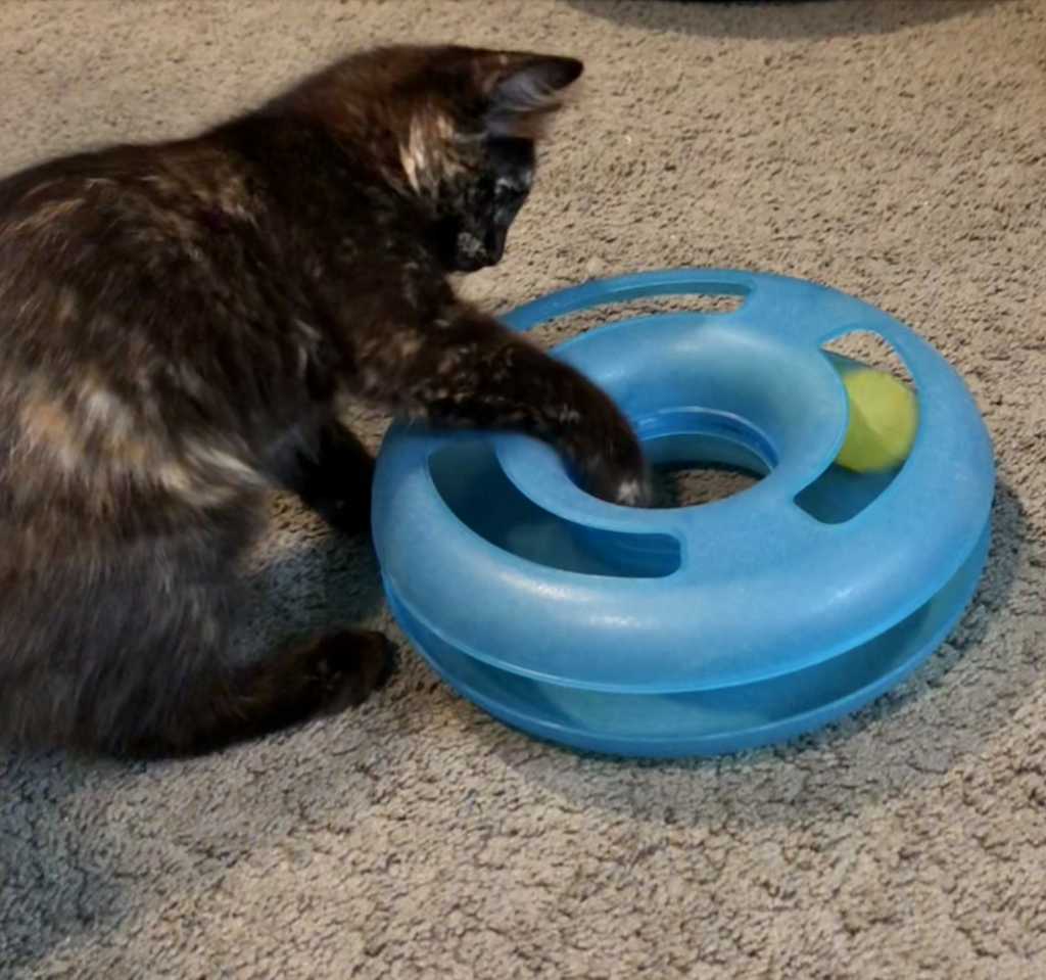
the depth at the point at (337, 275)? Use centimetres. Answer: Its depth is about 73.2 centimetres.
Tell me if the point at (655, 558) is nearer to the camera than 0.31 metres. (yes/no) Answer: no
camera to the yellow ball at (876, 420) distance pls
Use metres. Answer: Its depth is about 0.766 metres.
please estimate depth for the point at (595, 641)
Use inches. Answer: It's 26.2 inches away.
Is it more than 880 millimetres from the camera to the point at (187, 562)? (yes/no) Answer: no
